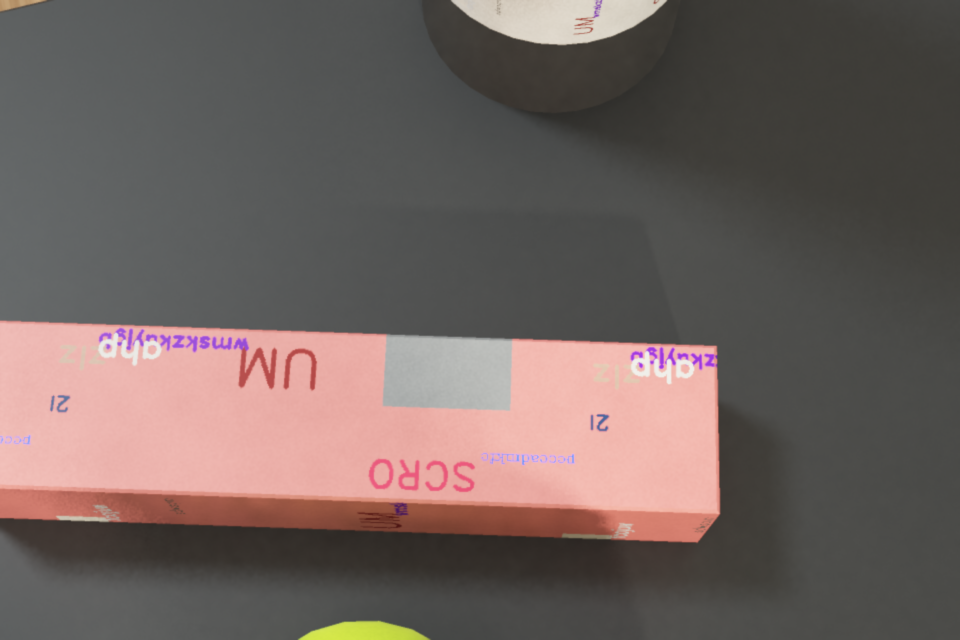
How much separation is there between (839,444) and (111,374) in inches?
7.54

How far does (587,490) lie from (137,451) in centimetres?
10.9

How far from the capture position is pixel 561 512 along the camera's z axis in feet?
1.208

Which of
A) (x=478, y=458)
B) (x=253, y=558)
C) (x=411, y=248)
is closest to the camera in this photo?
(x=478, y=458)

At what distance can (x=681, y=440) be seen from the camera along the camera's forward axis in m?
0.369

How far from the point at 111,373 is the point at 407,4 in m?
0.149

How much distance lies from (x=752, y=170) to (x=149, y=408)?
18.3cm

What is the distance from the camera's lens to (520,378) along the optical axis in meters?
0.373

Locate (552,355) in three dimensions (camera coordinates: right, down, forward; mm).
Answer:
(18, 9, 375)

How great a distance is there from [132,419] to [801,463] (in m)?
0.175

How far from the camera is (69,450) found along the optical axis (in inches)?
14.41

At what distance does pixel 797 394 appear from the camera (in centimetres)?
41.2

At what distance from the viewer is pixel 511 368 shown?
0.374 metres

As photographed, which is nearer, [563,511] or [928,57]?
[563,511]

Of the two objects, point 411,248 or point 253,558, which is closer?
point 253,558

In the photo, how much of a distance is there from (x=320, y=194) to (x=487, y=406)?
0.095m

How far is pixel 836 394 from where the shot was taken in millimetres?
413

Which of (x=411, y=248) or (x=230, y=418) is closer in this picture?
(x=230, y=418)

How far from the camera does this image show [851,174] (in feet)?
1.424

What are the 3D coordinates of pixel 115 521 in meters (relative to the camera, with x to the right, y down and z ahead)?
(-0.096, 0.053, 0.398)

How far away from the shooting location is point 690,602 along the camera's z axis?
0.394 metres

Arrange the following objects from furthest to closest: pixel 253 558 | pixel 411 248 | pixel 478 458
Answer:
1. pixel 411 248
2. pixel 253 558
3. pixel 478 458

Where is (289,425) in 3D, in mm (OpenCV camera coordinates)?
(-46, 26, 369)
